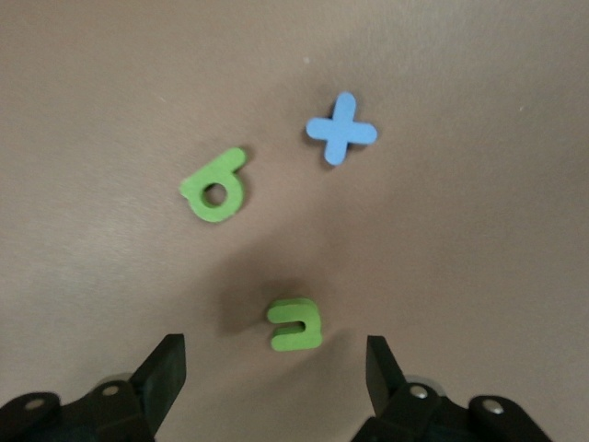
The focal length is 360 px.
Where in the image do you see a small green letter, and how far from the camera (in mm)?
(313, 324), 166 mm

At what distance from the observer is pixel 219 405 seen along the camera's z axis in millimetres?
181

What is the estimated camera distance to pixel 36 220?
0.534ft

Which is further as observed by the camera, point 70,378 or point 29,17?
point 70,378

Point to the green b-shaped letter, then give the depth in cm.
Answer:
[214, 187], 16.1 cm

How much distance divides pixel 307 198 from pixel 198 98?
6.5 cm

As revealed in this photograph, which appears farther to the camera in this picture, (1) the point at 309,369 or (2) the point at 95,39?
(1) the point at 309,369

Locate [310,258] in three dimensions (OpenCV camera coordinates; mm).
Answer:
(6, 16, 168)

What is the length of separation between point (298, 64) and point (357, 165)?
0.164 ft

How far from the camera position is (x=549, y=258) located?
170 millimetres

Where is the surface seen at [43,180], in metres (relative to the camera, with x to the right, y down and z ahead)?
(-0.114, -0.020, 0.159)

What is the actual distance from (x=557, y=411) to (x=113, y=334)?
0.230m

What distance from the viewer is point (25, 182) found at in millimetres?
160

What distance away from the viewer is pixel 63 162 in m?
0.158

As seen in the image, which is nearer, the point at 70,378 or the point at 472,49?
the point at 472,49

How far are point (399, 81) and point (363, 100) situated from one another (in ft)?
0.057

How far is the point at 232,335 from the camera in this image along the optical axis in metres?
0.175

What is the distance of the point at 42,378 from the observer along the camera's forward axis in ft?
0.581

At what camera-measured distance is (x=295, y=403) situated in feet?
0.597
